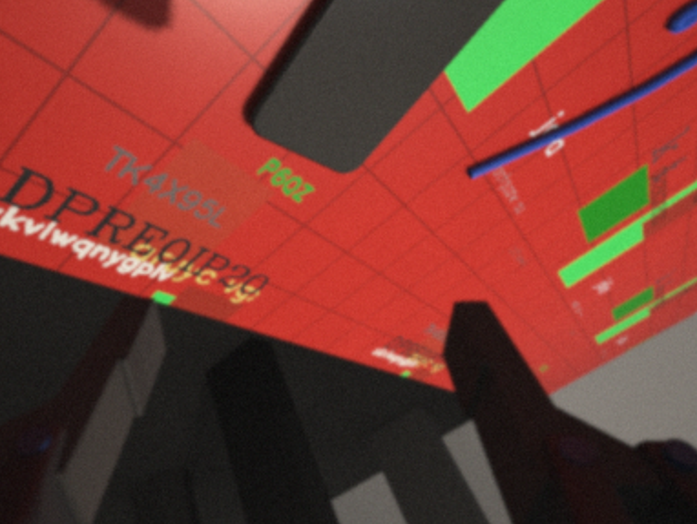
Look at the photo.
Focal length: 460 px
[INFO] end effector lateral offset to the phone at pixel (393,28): 3.4 cm to the right.
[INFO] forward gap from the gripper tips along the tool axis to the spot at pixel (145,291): 12.8 cm.
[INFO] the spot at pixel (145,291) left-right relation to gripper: Left.
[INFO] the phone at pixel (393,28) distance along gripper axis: 12.3 cm.
